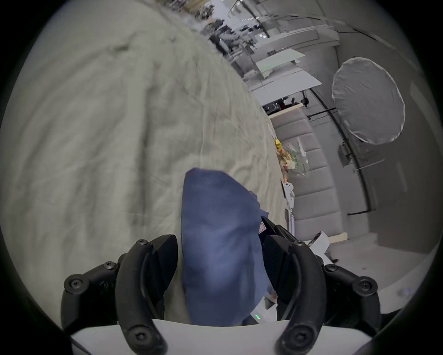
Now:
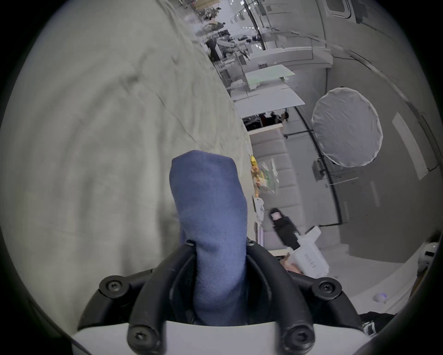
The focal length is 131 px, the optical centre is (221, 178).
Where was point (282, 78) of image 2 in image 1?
[293, 62]
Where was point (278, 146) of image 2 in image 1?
[302, 126]
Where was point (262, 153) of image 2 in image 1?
[287, 134]
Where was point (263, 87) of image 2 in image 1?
[276, 73]
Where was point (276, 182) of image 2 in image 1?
[305, 163]
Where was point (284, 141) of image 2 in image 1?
[307, 121]
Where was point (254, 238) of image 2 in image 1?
[286, 228]
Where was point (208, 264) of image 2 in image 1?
moved
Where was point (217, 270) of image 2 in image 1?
moved
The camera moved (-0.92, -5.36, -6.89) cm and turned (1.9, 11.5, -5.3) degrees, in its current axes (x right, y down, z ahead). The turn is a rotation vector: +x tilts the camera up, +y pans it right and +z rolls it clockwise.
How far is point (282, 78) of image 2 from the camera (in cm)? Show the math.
Same point in image 1: (293, 62)
Lens distortion: too large to triangulate
Estimated depth ≈ 302.7 cm
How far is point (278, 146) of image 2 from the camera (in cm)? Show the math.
Same point in image 1: (302, 126)
Lens distortion: too large to triangulate
Estimated depth ≈ 113.6 cm
